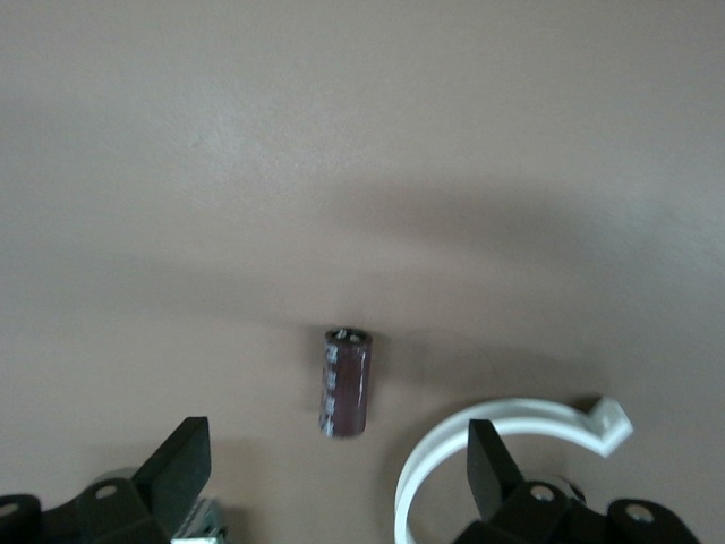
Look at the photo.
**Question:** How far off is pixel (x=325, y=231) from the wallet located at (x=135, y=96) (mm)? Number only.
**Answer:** Can't see any wallet.

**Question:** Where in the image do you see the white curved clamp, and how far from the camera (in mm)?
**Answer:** (x=539, y=416), 268 millimeters

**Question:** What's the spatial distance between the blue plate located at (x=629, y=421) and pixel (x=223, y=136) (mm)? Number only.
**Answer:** No blue plate in view.

